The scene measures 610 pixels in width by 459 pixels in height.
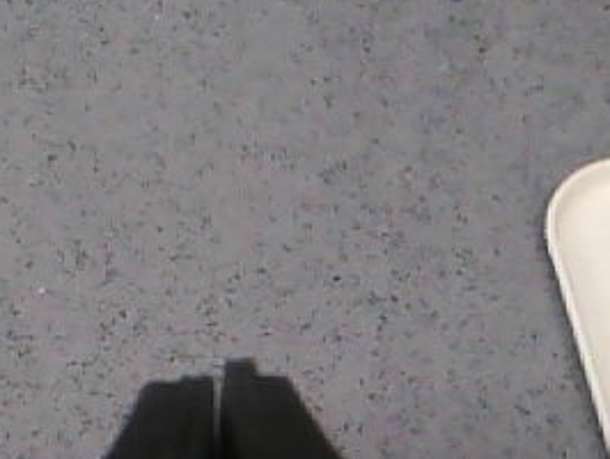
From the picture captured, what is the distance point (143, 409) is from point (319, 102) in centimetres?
40.0

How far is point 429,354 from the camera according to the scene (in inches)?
17.50

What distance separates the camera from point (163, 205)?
1.574ft

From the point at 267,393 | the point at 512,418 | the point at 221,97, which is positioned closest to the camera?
the point at 267,393

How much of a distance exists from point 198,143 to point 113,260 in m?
0.07

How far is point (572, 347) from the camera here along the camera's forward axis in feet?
1.46

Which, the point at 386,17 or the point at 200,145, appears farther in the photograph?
the point at 386,17

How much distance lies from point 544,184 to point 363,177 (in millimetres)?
75

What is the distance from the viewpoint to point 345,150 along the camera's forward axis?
1.616 ft

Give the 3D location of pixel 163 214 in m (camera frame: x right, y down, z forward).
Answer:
(-0.060, -0.006, 0.478)

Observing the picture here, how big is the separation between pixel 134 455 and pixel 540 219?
1.275 feet

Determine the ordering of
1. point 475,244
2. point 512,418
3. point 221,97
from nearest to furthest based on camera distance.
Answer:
point 512,418 < point 475,244 < point 221,97

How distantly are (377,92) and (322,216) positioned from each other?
0.07 meters

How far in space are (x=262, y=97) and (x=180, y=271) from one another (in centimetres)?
9.4

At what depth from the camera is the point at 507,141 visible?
0.49m

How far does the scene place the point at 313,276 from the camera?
462 millimetres

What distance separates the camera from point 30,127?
0.50 metres

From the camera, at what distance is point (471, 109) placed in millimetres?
501

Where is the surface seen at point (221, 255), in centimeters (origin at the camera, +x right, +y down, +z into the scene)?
(-3.5, 1.1, 46.7)

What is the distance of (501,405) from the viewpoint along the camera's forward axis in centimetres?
43.4

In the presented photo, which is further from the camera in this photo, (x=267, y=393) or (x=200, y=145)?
(x=200, y=145)

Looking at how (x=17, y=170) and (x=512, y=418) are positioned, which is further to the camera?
(x=17, y=170)

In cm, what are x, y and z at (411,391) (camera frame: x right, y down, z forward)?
(4.0, 6.2, 43.7)
